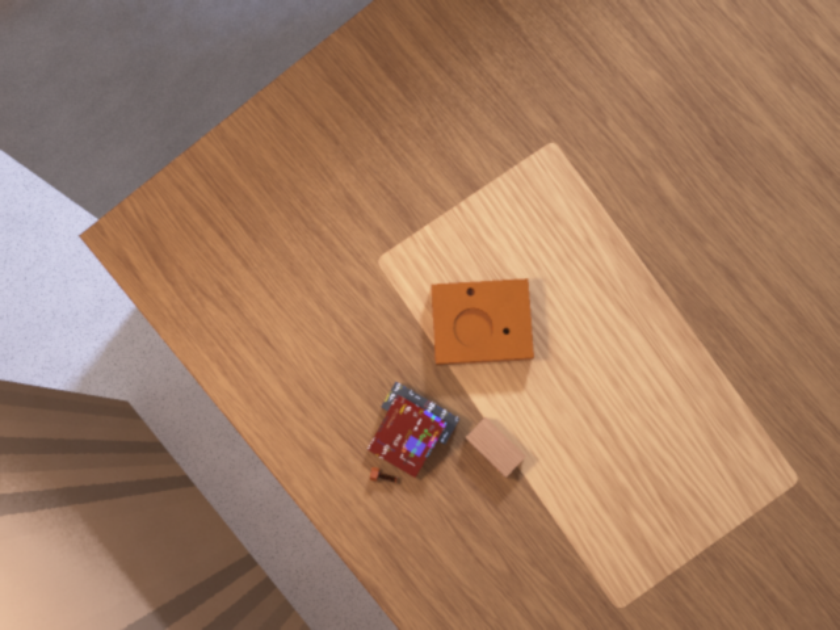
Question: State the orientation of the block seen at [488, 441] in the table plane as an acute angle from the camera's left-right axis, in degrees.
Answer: Approximately 45 degrees

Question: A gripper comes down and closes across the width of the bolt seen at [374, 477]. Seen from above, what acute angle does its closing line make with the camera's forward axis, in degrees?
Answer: Approximately 13 degrees

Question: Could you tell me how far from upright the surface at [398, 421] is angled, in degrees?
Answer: Approximately 60 degrees

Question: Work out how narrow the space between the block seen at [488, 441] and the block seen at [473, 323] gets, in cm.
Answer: Approximately 6 centimetres

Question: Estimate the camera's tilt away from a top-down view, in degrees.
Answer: Approximately 8 degrees

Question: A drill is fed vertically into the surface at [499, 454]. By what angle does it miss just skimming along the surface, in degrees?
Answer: Approximately 90 degrees

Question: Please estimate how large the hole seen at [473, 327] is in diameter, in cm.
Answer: Approximately 4 centimetres

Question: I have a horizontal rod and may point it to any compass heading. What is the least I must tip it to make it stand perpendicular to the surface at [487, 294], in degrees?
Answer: Approximately 90 degrees

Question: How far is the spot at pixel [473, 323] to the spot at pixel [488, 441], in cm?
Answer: Approximately 13 centimetres

